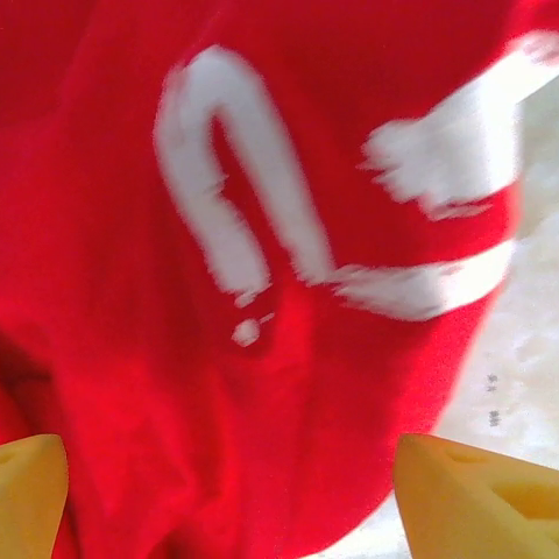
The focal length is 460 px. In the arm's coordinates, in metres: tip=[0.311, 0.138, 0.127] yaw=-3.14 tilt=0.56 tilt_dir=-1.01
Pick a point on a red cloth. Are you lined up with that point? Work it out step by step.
Red cloth: pixel (52, 284)
Spot straight below the gripper: (310, 365)
Error right in the image ~ -0.076 m
Error up in the image ~ 0.036 m
Image right, in the arm's axes = (cos(yaw), sin(yaw)) = (cos(-3.14), sin(-3.14)) = (-1.000, -0.002)
Image up, in the arm's axes = (-sin(yaw), cos(yaw)) = (0.002, -1.000)
Move = error right * image right + error up * image up = -0.076 * (-1.000, -0.002) + 0.036 * (0.002, -1.000) = (0.076, -0.036) m
Target = tip + move = (0.311, 0.138) + (0.076, -0.036) = (0.387, 0.102) m
Distance to move = sqrt(0.076**2 + (-0.036)**2) = 0.084 m
Lined up (within 0.02 m)? 0.084 >= 0.02, so no
